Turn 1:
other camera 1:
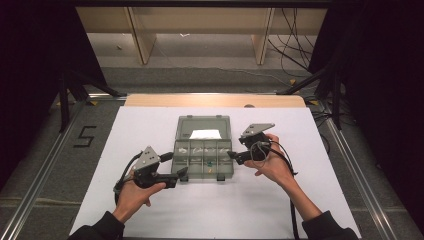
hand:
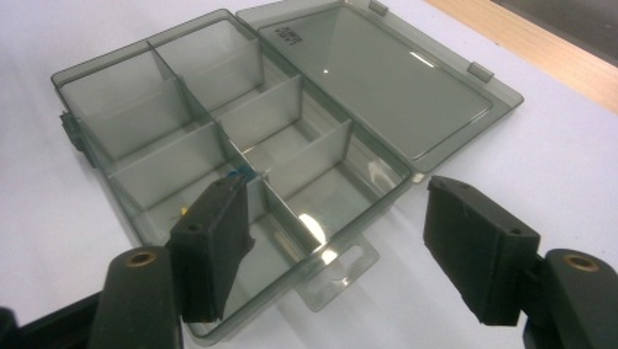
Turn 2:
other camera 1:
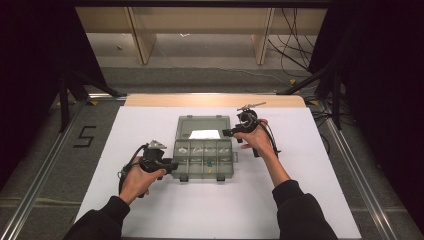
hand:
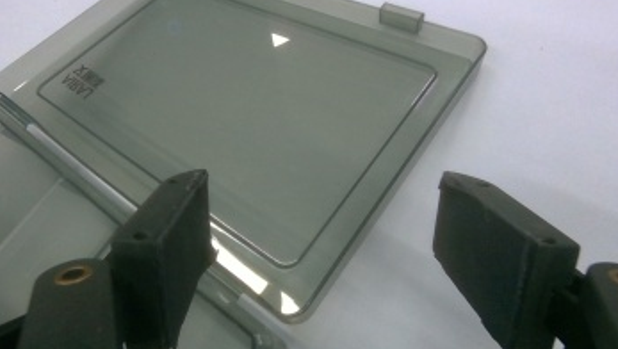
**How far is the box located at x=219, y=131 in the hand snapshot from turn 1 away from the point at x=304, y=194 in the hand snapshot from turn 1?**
6.5 cm.

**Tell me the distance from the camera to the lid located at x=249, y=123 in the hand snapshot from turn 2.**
18.5 cm.

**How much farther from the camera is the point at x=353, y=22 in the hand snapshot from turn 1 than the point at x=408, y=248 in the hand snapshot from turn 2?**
16.0 cm.

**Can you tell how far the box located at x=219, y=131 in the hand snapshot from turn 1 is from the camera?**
18.6 cm.

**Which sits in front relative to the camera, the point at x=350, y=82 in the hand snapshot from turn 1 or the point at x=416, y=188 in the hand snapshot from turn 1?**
The point at x=416, y=188 in the hand snapshot from turn 1.

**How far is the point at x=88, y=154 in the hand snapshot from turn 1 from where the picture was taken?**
19.5 cm.

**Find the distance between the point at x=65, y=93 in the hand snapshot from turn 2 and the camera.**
22.3 cm.

